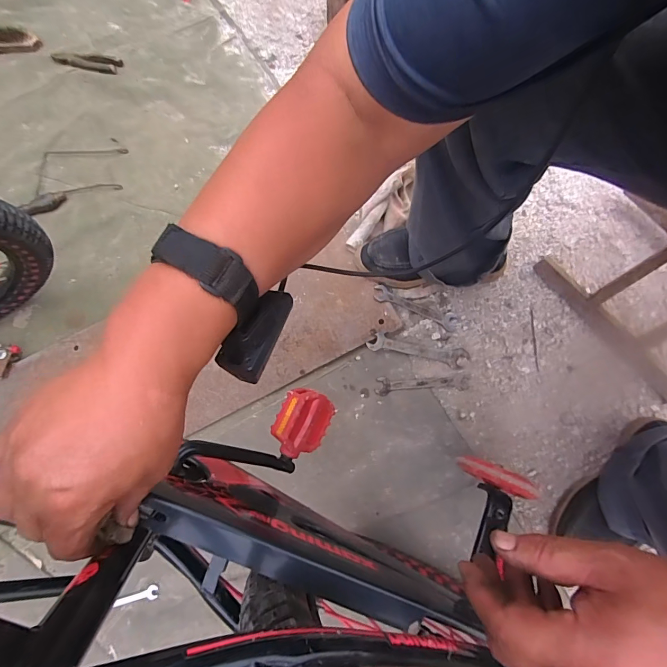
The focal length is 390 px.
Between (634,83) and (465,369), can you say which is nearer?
(634,83)

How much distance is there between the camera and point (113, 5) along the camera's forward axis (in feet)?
2.995

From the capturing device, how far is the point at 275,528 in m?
0.309

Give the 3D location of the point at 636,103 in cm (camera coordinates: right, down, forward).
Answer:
(23.1, -17.6, 30.9)

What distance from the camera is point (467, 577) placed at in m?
0.250

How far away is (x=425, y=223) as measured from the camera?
0.521m

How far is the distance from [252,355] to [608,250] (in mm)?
756

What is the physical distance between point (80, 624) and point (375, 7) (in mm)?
342

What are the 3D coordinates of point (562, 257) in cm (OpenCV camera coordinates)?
(42.2, -14.1, 74.1)

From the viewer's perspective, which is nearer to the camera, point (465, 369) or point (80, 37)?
point (465, 369)

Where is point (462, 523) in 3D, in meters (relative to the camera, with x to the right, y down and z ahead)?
(0.197, 0.293, 0.607)

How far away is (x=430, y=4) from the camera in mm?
171

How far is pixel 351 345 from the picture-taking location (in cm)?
66.8

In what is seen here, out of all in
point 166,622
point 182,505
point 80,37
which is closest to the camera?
point 182,505

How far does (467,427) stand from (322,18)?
3.204ft

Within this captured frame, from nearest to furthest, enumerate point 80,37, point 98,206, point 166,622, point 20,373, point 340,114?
point 340,114, point 166,622, point 20,373, point 98,206, point 80,37

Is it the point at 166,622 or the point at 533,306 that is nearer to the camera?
the point at 166,622

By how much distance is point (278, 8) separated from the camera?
912mm

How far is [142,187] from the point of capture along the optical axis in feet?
2.480

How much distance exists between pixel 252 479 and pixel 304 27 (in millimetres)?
1018

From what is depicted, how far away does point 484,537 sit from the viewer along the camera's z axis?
19.71 inches

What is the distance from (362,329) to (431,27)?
0.517 meters

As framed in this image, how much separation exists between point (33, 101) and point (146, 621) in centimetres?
105.5
